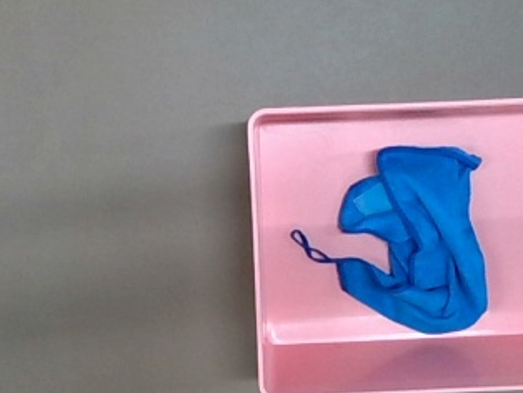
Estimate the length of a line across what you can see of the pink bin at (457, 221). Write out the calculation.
Actual span ≈ 25.6 cm
Edge pixels: (453, 102), (465, 390)
Span in pixels = sqrt((465 - 453)^2 + (390 - 102)^2) = 288 px
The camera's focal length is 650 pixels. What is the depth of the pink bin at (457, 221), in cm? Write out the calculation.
Depth = focal length * actual span / span in pixels = 650 * 25.6 / 288 = 57.8 cm
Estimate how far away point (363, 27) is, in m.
0.583
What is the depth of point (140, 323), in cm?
63.2
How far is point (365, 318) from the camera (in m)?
0.626
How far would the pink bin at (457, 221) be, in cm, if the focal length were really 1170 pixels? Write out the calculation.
Depth = focal length * actual span / span in pixels = 1170 * 25.6 / 288 = 104.0 cm
